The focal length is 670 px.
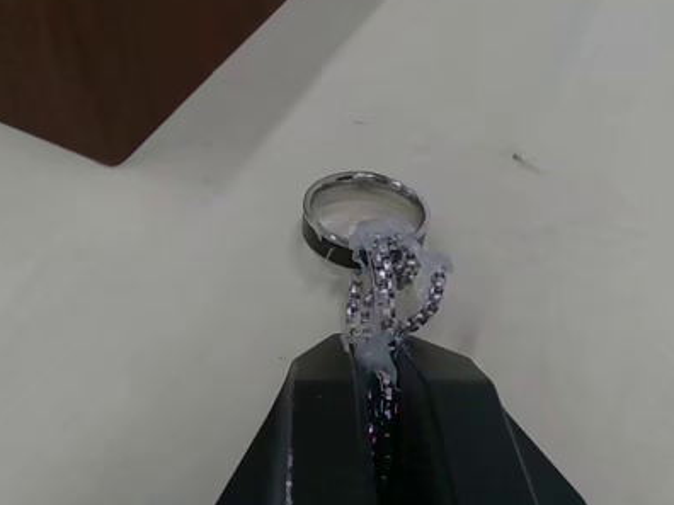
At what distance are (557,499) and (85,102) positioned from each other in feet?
0.341

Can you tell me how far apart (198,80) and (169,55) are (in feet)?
0.050

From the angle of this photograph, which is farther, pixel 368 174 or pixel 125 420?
pixel 368 174

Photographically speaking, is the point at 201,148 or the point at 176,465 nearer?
the point at 176,465

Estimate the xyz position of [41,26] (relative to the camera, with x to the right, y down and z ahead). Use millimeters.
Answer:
(-50, -38, 114)

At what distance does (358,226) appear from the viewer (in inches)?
4.60

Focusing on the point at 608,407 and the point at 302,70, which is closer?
the point at 608,407

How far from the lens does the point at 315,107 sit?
0.153m

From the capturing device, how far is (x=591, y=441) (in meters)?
0.101

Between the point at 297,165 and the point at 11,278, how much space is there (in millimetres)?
59

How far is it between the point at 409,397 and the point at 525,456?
0.60 inches

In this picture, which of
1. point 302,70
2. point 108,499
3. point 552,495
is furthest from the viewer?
point 302,70

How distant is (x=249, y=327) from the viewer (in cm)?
11.2

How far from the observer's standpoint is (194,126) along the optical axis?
147mm

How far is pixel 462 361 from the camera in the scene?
8.4 cm

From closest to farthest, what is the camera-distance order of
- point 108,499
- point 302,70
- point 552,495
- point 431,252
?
point 552,495 < point 108,499 < point 431,252 < point 302,70

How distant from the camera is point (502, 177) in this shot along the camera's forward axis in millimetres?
138

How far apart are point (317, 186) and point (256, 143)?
1.02 inches

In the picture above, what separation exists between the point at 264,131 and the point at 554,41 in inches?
3.12

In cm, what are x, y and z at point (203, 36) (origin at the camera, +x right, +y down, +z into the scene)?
(-2.9, -4.6, 14.6)

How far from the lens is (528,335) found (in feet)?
0.368

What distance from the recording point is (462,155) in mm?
143

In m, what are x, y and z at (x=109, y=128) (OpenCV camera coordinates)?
(-0.043, -0.023, 0.127)
